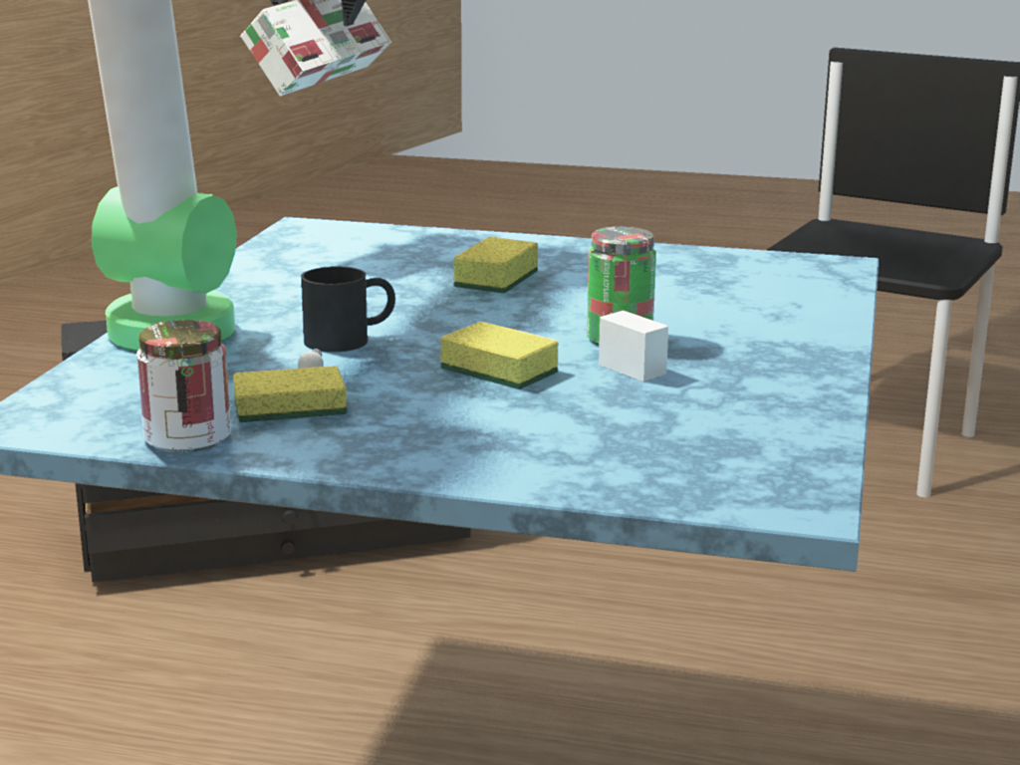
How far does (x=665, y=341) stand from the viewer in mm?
1635

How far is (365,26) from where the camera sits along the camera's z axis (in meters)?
2.00

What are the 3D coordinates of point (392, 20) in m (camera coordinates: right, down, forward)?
(-0.472, -1.459, 6.177)

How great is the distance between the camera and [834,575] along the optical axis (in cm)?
288.1

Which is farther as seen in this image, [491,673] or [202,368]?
[491,673]

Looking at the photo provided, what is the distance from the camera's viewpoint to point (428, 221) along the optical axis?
532.3cm

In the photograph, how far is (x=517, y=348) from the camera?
1621 millimetres

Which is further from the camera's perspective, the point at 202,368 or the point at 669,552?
the point at 669,552

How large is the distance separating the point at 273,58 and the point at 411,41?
4.52m

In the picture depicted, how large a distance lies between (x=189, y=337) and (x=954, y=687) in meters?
1.59

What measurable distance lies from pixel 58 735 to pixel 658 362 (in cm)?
126.2

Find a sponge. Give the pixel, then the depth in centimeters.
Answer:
(289, 393), 151.7 centimeters

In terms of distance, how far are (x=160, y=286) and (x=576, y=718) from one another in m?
1.08

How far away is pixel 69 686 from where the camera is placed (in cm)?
250.0

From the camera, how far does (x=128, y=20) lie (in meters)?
1.58

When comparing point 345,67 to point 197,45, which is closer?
point 345,67

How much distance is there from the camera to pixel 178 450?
1.44 metres

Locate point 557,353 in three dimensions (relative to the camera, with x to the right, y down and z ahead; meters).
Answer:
(0.051, -0.032, 1.647)
